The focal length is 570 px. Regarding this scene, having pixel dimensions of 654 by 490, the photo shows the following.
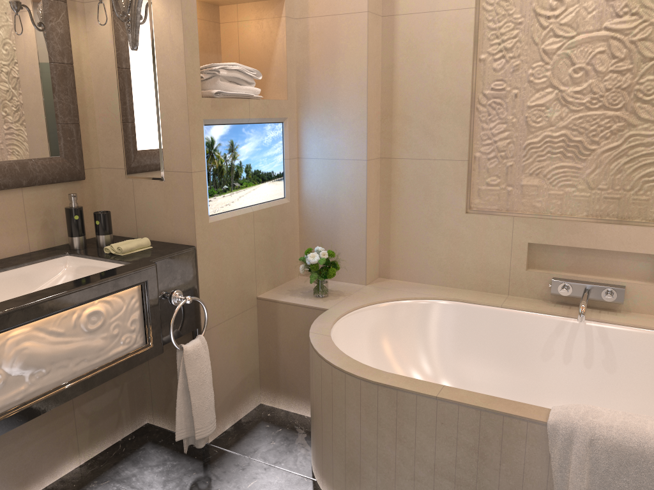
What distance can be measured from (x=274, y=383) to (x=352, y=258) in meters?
0.69

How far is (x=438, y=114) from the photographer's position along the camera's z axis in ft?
8.36

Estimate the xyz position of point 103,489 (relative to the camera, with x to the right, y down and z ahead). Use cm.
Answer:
(-82, 90, 209)

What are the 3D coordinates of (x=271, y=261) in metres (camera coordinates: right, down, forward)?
(-0.26, 0.08, 2.66)

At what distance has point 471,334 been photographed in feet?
8.12

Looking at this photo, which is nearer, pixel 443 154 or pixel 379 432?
pixel 379 432

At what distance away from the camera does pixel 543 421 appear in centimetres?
152

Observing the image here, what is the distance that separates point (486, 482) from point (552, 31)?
5.71ft

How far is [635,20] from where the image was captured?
2.15m

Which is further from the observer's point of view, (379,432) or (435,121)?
(435,121)

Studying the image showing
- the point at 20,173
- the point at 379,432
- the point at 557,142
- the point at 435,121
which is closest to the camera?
the point at 379,432

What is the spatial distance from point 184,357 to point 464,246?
134cm

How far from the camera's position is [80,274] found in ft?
6.71

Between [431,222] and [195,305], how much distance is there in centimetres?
116

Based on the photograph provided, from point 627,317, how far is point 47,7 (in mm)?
2506

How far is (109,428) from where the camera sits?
235 cm

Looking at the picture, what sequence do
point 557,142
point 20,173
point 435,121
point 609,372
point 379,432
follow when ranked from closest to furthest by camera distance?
point 379,432, point 20,173, point 609,372, point 557,142, point 435,121

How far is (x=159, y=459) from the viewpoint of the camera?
2268mm

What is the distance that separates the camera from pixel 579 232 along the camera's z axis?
2.37 m

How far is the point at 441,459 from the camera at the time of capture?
1693 millimetres

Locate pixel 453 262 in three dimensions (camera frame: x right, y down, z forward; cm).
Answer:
(59, 8, 266)

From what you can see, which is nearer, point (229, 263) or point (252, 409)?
point (229, 263)

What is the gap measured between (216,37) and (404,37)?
0.90 meters
